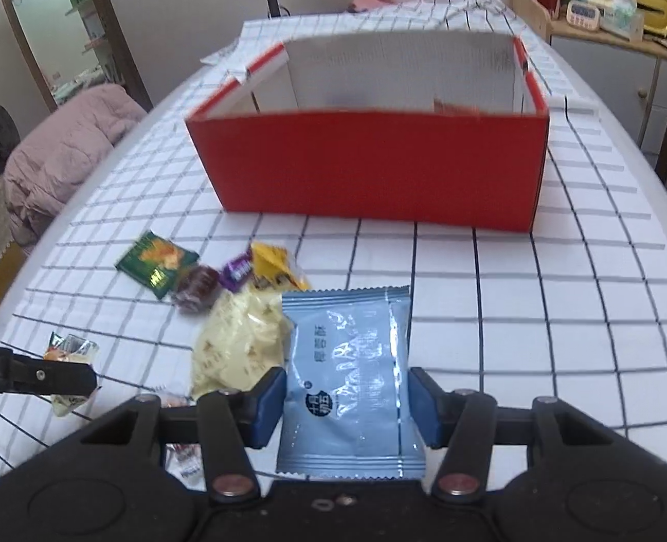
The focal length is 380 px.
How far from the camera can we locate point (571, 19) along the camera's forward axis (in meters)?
0.59

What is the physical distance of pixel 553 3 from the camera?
61.2 centimetres

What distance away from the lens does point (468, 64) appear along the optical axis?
14.40 inches

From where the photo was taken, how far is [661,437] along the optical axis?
153 mm

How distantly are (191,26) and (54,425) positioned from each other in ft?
4.02

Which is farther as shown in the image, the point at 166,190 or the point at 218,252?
the point at 166,190

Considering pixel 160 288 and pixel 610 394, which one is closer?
pixel 610 394

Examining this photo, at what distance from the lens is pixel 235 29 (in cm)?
100.8

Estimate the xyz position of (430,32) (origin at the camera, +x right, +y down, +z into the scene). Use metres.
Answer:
(0.103, -0.263, 0.353)

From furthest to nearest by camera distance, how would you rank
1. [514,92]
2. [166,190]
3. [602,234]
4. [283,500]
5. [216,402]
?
[166,190] > [514,92] > [602,234] > [216,402] > [283,500]

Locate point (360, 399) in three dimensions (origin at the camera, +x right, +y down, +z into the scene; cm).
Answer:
(0.9, 4.4, 12.7)

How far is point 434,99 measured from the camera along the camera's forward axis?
41.2 cm

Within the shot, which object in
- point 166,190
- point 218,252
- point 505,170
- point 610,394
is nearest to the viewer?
point 610,394

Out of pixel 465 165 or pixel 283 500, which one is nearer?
pixel 283 500

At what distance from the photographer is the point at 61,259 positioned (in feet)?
1.27

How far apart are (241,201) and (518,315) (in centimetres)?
25.5

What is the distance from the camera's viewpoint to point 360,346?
140 mm

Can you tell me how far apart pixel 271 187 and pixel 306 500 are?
11.57 inches

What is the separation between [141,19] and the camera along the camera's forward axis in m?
0.98

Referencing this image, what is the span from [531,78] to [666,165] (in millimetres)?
776

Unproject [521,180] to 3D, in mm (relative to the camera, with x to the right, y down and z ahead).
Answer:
(130, -64, 239)

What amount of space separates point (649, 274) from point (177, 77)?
1414mm

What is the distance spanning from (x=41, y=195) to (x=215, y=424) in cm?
115.2
